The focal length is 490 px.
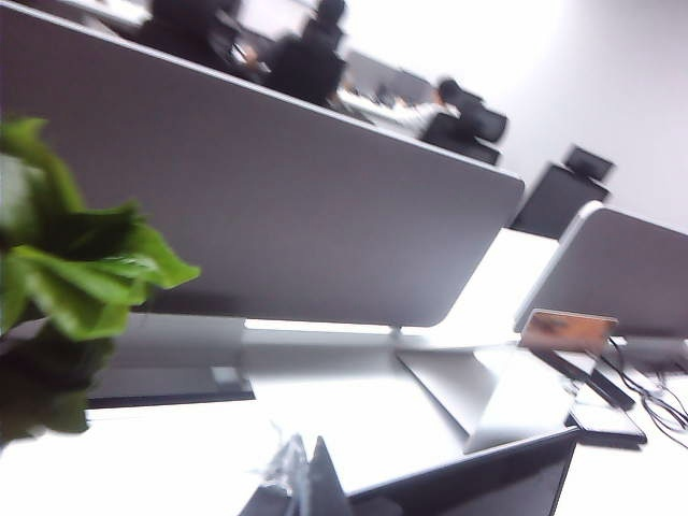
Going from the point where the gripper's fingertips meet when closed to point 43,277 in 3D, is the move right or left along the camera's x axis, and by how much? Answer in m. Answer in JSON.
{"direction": "left", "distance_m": 0.125}

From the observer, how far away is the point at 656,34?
3.32 metres

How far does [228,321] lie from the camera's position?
2.095 ft

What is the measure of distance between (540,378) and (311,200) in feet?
1.30

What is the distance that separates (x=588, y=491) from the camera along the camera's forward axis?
27.79 inches

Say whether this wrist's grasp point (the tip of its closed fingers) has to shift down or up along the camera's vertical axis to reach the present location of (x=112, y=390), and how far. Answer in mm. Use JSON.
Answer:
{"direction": "down", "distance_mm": 106}

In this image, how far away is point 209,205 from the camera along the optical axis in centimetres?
58.0

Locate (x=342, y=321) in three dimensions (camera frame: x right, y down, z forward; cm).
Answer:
(-1.8, 10.3, 79.9)

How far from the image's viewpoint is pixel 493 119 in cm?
242.5

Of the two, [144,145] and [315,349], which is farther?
[315,349]

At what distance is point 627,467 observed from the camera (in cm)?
79.9

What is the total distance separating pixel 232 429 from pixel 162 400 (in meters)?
0.09

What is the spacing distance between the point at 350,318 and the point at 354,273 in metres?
0.09

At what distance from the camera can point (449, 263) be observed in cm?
84.6

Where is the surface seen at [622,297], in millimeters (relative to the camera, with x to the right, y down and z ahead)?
(590, 83, 1073)

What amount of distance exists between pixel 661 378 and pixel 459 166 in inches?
31.73

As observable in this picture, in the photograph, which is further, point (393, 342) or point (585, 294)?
point (585, 294)

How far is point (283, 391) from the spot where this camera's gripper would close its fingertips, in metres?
0.57

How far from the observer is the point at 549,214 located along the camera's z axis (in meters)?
2.62

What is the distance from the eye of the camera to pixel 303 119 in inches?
22.70

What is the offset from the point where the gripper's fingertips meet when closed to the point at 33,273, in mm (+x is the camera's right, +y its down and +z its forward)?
(-127, -32, 115)

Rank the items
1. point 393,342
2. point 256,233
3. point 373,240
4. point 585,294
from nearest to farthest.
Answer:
1. point 256,233
2. point 373,240
3. point 393,342
4. point 585,294

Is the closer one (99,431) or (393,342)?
(99,431)

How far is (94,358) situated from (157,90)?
341 millimetres

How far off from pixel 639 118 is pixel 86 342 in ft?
12.89

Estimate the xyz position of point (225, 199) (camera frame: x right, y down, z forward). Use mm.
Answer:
(-153, -72, 585)

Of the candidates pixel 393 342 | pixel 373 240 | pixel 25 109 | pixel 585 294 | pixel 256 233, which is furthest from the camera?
pixel 585 294
